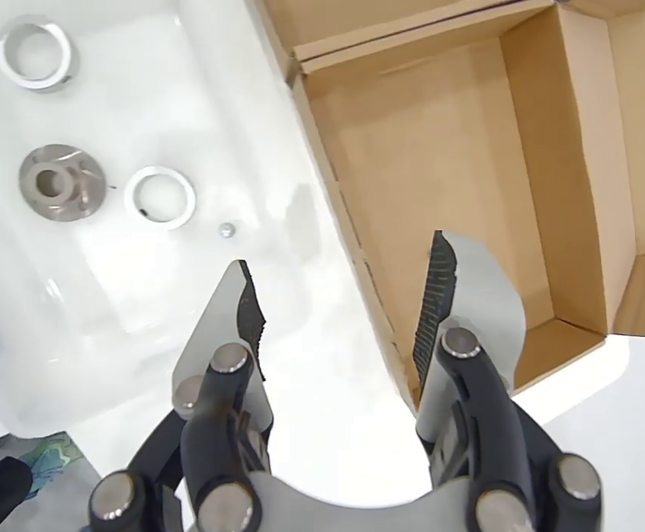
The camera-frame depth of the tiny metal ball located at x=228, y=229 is 316 millimeters.
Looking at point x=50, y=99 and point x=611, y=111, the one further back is point x=611, y=111.
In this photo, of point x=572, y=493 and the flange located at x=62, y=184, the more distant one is the flange located at x=62, y=184.
